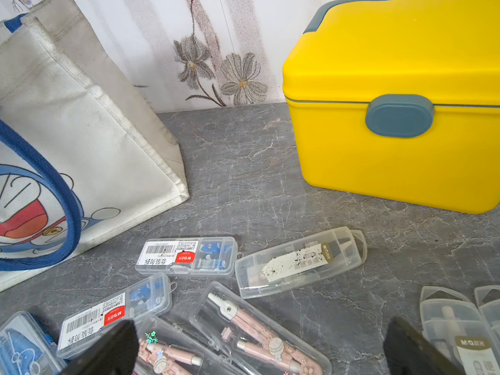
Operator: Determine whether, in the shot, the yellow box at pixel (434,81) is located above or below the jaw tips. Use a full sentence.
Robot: In the shot, the yellow box at pixel (434,81) is above the jaw tips.
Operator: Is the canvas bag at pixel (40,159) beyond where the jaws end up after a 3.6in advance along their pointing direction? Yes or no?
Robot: yes
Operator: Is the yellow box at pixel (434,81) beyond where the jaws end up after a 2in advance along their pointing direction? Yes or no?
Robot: yes
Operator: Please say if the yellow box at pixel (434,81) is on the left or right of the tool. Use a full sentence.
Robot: In this image, the yellow box at pixel (434,81) sits on the gripper's right.
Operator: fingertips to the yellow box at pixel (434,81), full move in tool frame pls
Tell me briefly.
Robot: The gripper should go 0.123m right, 0.076m up and 0.128m forward.
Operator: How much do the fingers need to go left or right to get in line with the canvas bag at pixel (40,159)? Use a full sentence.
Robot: For the fingers to line up with the canvas bag at pixel (40,159), the hand should shift 0.198m left.
